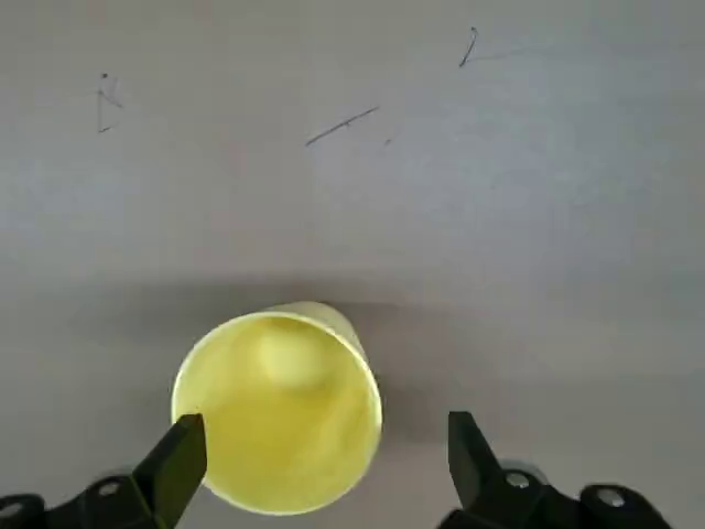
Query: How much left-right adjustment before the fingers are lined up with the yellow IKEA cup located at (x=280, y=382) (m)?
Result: left 0.030
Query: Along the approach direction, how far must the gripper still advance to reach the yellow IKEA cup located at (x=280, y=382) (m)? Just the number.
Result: 0.067
